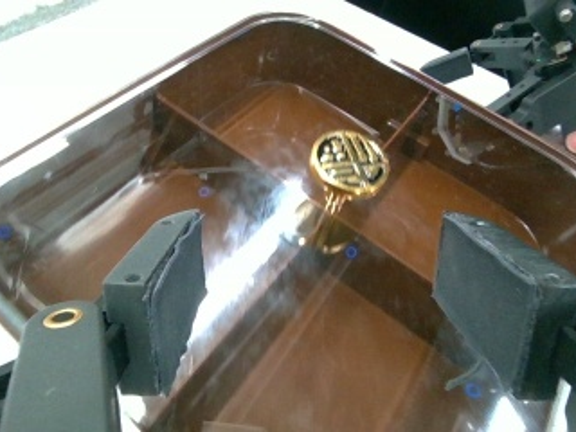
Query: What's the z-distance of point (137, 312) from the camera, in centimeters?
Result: ~6.8 cm
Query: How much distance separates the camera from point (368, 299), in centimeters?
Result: ~21.9 cm
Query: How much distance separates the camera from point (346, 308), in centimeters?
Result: ~21.4 cm
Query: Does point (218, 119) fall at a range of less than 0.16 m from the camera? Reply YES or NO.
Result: NO
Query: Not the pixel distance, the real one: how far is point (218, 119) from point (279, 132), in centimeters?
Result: ~4.4 cm
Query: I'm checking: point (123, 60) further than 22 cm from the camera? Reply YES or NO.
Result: YES
